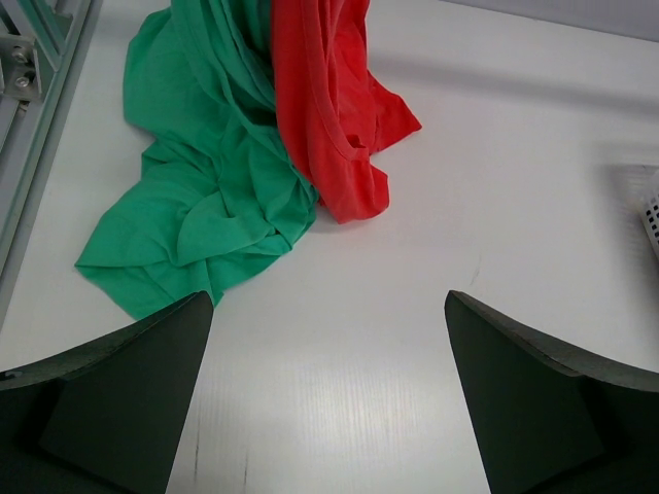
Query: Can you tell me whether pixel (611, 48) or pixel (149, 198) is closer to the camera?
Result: Pixel (149, 198).
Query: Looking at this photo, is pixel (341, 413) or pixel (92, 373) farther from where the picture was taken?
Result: Pixel (341, 413).
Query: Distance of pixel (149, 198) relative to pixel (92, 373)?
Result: Approximately 32.5 cm.
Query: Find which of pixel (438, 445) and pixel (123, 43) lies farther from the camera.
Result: Pixel (123, 43).
